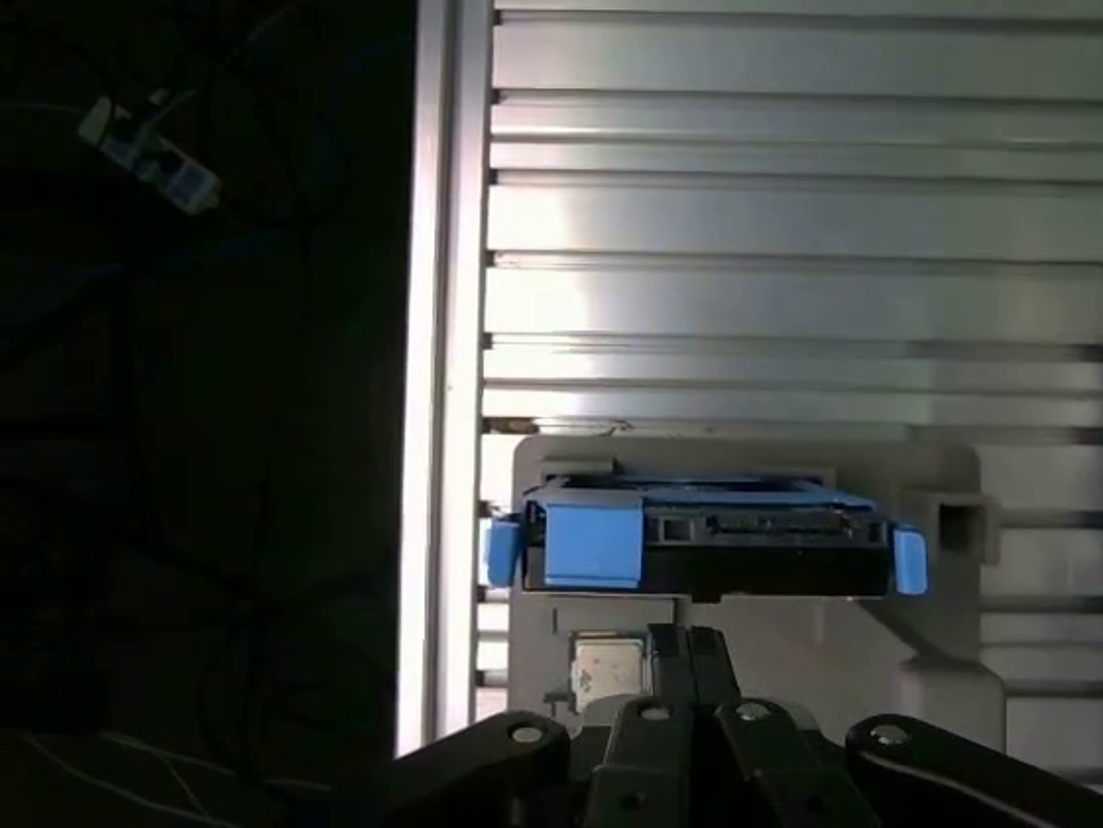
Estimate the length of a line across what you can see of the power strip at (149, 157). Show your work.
Physical span ≈ 24.9 cm
Endpoints: (89, 114), (217, 205)
Span in the image = √((217 - 89)² + (205 - 114)²) = 157 px
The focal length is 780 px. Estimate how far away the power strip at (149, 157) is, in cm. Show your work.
Distance = focal length × physical span / span in the image = 780 × 24.9 / 157 = 123.7 cm
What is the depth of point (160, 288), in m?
1.207
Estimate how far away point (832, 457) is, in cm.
36.5
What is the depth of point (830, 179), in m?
0.376
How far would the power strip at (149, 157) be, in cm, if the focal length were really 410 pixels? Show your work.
Distance = focal length × physical span / span in the image = 410 × 24.9 / 157 = 65.0 cm
